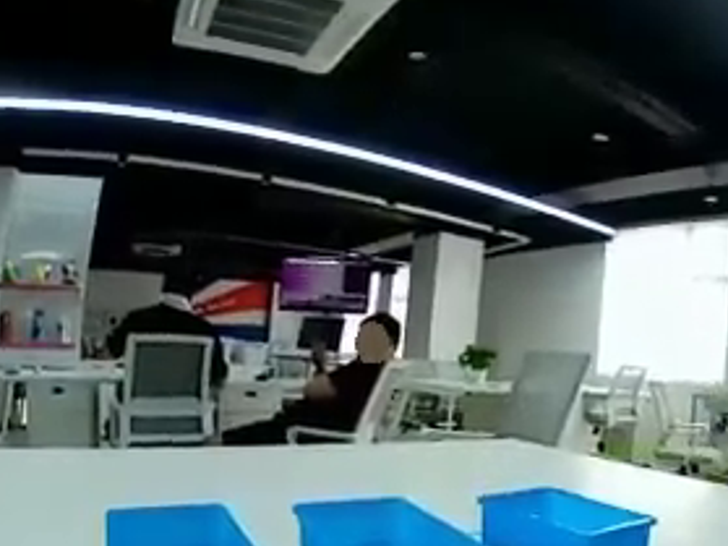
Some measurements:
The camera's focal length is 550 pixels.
Give the 3D distance separating point (319,333) and point (598,484).
2.73 m.
From the viewpoint of this shot, is point (598,484) under 1.4 m away? (Y/N)
Y.
How much farther than point (452,534) is point (544,218) from the camera?
4.64 m.
How far does point (669,312) sit from point (217,286)?
4.34 m.
Which is at a greater distance from the camera, point (669,312) or point (217,286)?
Point (217,286).
